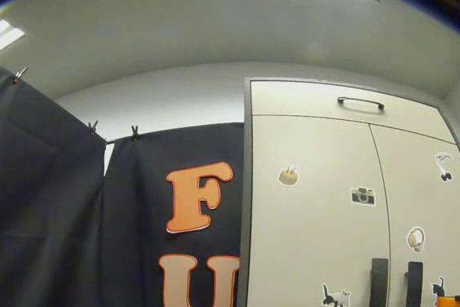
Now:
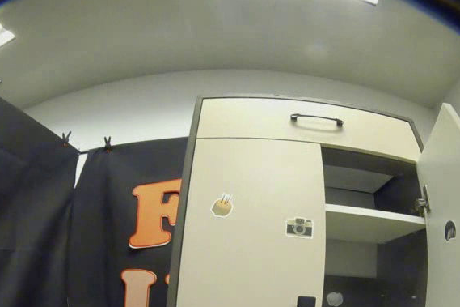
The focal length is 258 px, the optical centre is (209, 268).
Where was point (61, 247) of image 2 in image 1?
[93, 236]
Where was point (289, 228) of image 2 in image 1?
[354, 196]
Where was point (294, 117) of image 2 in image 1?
[341, 100]
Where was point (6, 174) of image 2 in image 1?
[36, 160]
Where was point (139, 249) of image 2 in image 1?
[177, 234]
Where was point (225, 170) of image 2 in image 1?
[286, 144]
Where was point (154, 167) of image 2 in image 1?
[186, 153]
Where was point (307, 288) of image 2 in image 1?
[377, 252]
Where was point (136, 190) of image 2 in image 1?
[170, 176]
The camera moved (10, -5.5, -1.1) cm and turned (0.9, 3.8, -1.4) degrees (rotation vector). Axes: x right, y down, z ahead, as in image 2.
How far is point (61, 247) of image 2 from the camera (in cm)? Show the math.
In image 1: (93, 236)
Lens distortion: too large to triangulate
Estimated depth ≈ 112.3 cm
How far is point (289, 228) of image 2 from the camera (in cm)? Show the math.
In image 1: (354, 196)
Lens distortion: too large to triangulate
Estimated depth ≈ 43.4 cm
